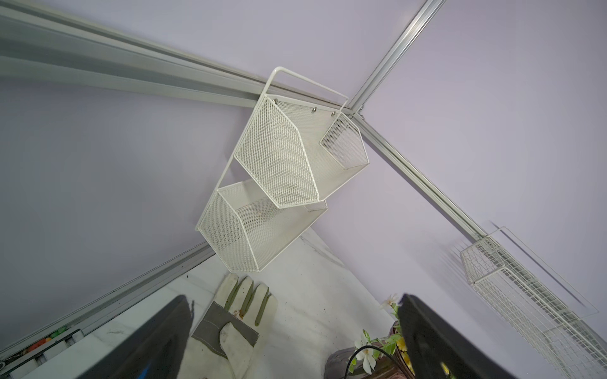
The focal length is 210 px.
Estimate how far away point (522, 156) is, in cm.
52.1
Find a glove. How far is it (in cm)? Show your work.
Pixel: (226, 342)
Endpoints: (202, 320), (259, 354)
Size in pixels = √((259 − 202)² + (354 − 320)²) = 66 px
Physical size ≈ 13.6 cm
Depth = focal length × physical size ÷ size in pixels = 210 × 13.6 ÷ 66 = 43.3 cm
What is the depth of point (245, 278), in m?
0.533
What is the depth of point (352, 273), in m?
0.797
